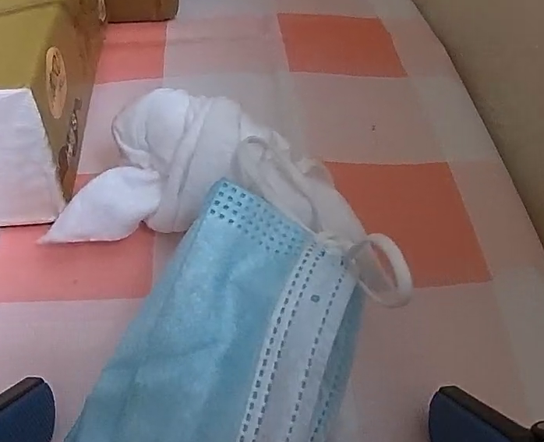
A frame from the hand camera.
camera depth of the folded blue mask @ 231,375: 129 millimetres.
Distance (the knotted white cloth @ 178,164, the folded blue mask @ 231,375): 69 millimetres.
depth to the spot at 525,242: 198 millimetres.
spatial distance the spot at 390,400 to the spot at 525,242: 86 millimetres.
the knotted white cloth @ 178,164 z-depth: 170 millimetres.
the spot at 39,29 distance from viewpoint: 166 millimetres.
